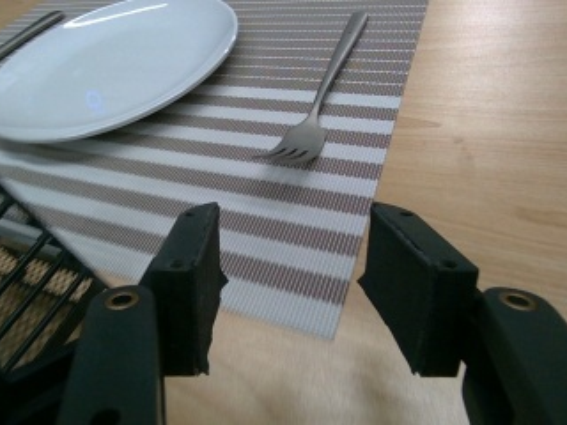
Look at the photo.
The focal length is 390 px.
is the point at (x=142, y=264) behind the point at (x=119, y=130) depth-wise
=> no
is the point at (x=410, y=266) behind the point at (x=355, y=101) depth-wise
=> no
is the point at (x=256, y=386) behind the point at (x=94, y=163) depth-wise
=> no
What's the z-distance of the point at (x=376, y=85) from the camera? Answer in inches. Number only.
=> 9.3
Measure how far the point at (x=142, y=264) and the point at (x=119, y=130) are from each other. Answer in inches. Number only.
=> 4.5
